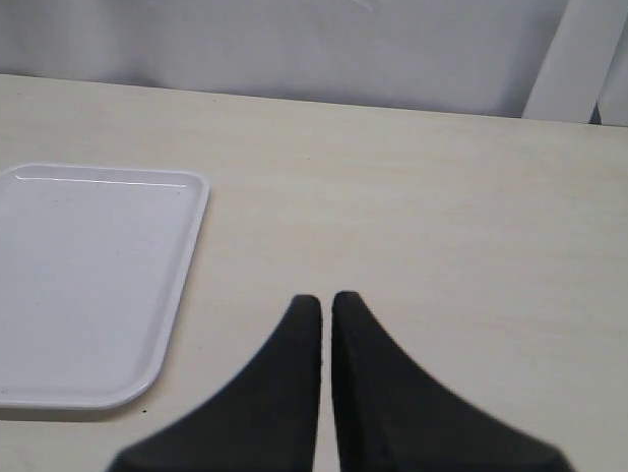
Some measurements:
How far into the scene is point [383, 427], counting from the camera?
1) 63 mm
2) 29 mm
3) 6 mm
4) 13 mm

1)

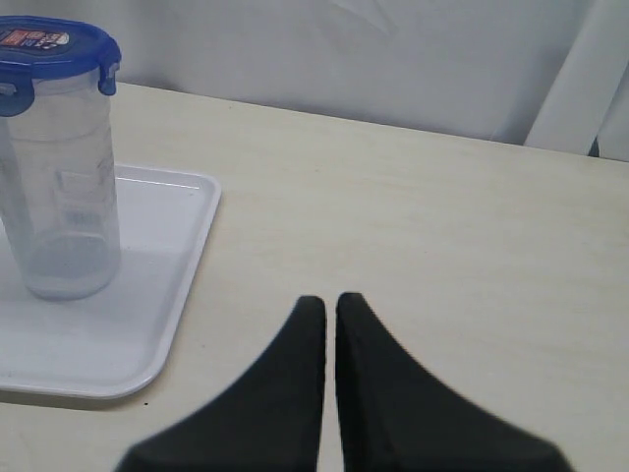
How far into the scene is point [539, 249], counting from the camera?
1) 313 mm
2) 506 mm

2)

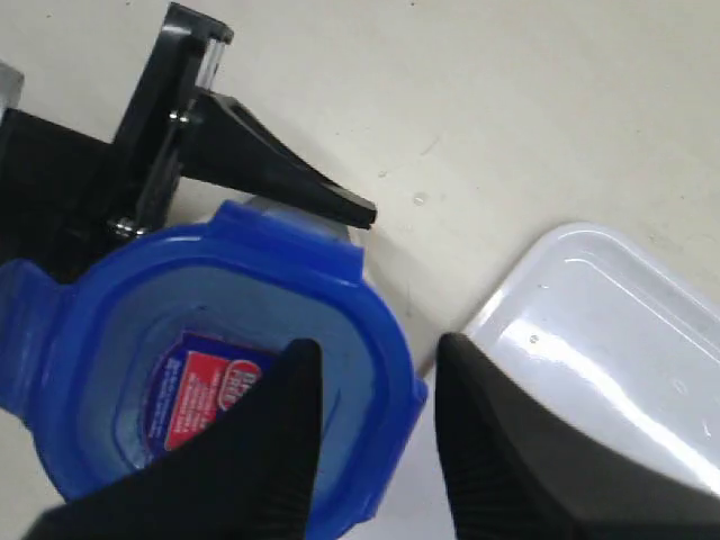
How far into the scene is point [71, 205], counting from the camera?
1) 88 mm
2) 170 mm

2)

